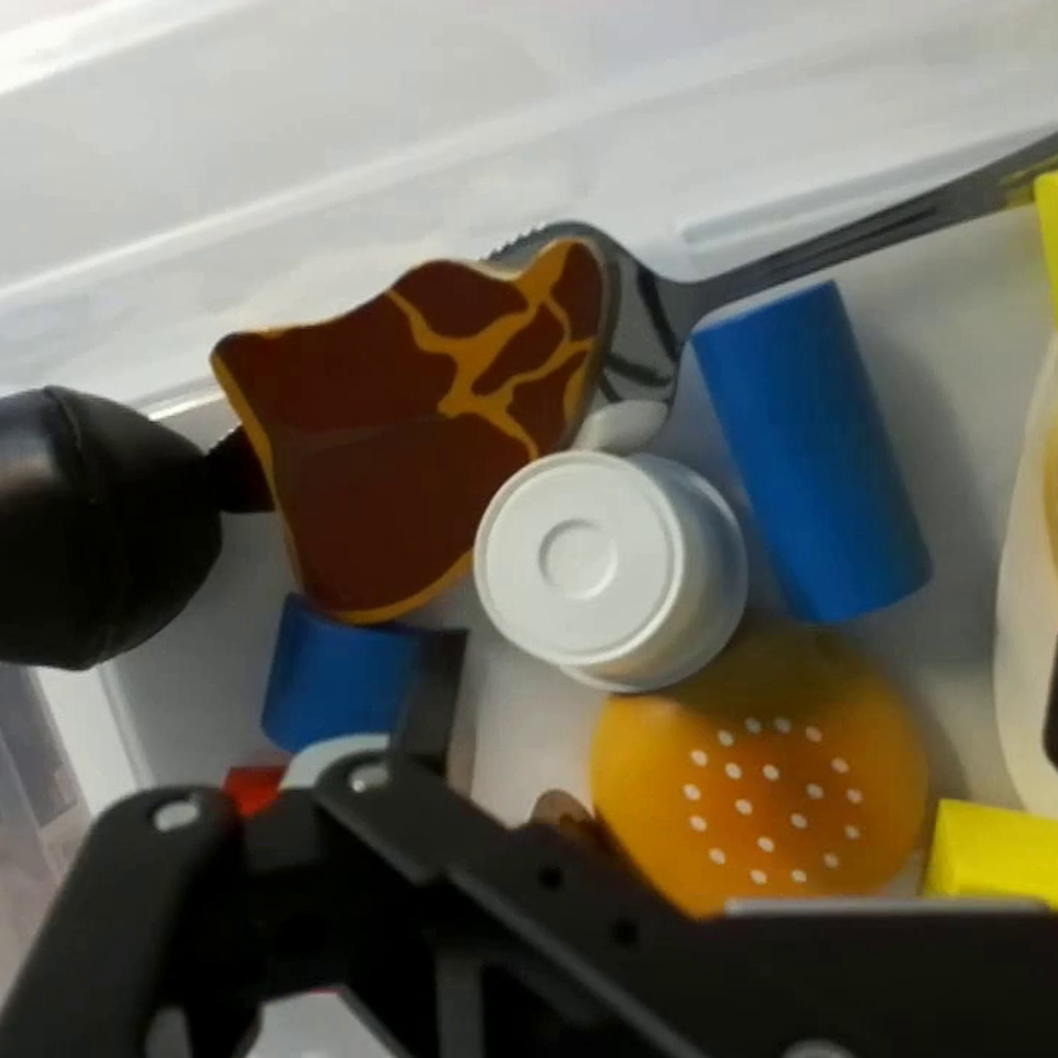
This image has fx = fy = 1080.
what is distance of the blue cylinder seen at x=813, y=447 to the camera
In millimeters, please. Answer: 199 mm
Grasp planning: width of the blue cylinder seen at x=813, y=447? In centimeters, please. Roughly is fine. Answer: 3 cm
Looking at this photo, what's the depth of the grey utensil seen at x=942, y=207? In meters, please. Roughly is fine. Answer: 0.21 m
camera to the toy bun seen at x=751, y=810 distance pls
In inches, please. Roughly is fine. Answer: 9 in
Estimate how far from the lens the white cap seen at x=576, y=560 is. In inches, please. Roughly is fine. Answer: 7 in
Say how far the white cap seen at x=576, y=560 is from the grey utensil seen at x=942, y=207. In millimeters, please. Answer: 102 mm
